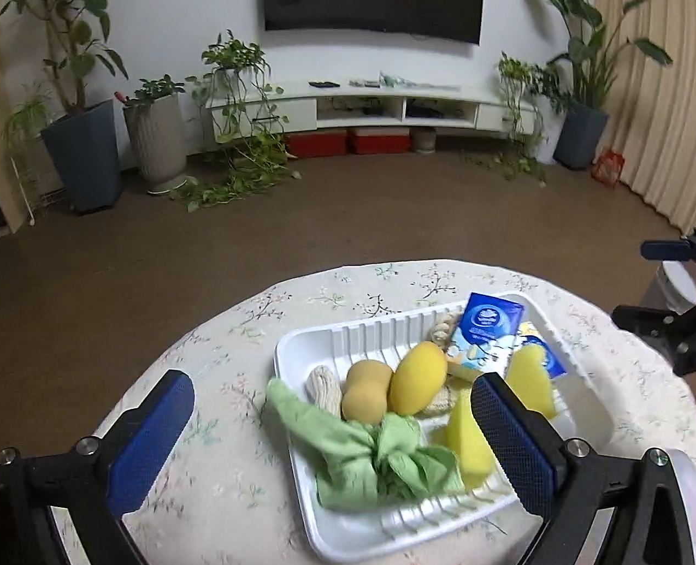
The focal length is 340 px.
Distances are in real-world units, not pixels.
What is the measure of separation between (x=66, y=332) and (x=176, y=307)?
0.444 metres

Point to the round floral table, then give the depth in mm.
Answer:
(224, 455), 230 mm

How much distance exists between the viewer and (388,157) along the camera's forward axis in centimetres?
185.8

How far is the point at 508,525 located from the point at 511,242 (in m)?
1.307

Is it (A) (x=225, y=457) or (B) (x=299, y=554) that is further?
(A) (x=225, y=457)

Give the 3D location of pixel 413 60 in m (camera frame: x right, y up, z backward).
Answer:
(0.419, 1.353, -1.715)

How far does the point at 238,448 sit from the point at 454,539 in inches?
7.18

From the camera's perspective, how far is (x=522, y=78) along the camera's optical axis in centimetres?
165.5

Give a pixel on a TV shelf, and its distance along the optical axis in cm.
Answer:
(366, 111), 178.8 cm

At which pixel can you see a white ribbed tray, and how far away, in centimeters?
(593, 424), 23.4 centimeters

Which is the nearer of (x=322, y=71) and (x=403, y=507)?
(x=403, y=507)

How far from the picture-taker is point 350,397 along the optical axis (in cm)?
24.6

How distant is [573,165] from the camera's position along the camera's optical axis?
6.741ft

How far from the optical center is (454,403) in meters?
0.231

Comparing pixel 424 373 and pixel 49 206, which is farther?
pixel 49 206

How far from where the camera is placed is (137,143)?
1.266m

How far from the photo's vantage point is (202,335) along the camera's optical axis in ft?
1.035

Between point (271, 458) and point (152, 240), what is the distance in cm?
127.9

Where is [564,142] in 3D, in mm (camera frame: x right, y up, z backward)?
(1637, 1034, -1993)

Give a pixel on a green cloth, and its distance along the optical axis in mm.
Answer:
[366,455], 195 mm

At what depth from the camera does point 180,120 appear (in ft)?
4.466
